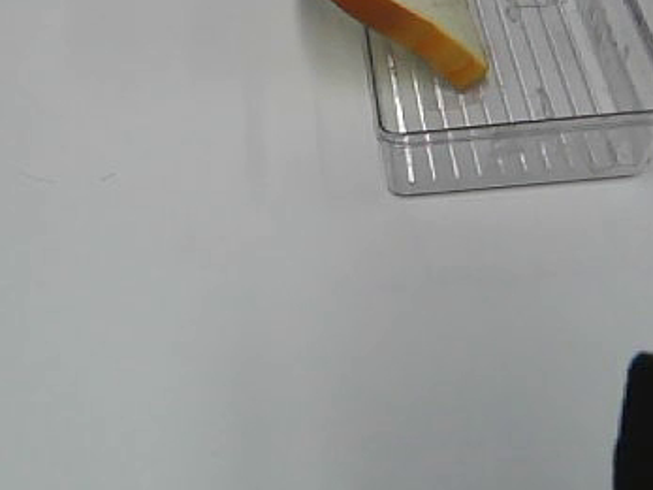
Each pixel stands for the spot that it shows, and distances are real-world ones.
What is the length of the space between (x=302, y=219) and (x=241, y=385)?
0.299 ft

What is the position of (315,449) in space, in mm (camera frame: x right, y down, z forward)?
(-5, 80, 375)

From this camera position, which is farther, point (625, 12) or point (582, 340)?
point (625, 12)

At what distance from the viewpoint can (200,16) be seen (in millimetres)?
535

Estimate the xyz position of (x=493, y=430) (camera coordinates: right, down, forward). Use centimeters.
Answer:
(6.5, 7.2, 37.8)

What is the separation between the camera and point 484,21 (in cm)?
52.1

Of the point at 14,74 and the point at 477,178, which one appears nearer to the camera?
the point at 477,178

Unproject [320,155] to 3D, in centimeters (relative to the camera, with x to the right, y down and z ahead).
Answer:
(-0.3, -4.5, 46.8)

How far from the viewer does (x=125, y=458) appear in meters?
0.375

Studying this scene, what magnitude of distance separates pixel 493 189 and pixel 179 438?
7.41 inches

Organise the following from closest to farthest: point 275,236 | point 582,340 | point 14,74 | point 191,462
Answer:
point 191,462
point 582,340
point 275,236
point 14,74

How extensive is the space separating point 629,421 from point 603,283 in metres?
0.307

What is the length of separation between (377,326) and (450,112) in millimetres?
134

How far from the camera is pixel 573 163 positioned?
44.3 cm

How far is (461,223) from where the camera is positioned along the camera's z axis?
440mm

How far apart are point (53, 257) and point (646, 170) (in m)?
0.285

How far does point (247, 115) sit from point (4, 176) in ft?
0.424

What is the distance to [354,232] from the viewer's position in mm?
438

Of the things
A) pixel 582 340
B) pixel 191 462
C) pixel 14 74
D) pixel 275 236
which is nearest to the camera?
pixel 191 462

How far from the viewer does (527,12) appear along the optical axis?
0.524 meters

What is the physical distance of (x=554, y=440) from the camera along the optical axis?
0.375m

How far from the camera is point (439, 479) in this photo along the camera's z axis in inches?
14.44

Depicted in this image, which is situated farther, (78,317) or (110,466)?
(78,317)
